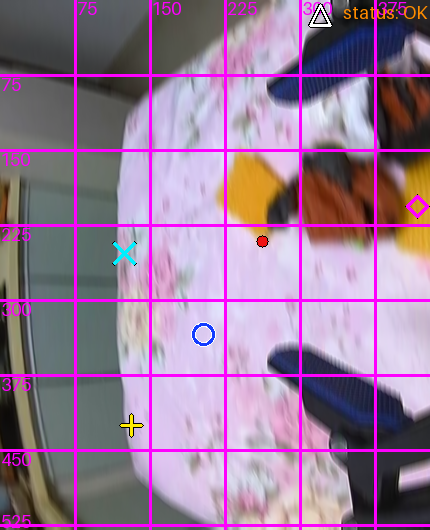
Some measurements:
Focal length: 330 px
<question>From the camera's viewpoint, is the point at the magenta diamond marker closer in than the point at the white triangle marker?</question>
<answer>yes</answer>
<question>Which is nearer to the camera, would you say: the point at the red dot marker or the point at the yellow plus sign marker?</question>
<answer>The point at the red dot marker is the nearer one.</answer>
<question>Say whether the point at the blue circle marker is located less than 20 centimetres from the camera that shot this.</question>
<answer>no</answer>
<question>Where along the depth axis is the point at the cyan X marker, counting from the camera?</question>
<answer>About 51.2 centimetres.</answer>
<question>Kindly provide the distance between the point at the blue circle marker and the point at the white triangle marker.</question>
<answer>About 38.5 centimetres, straight-line.</answer>
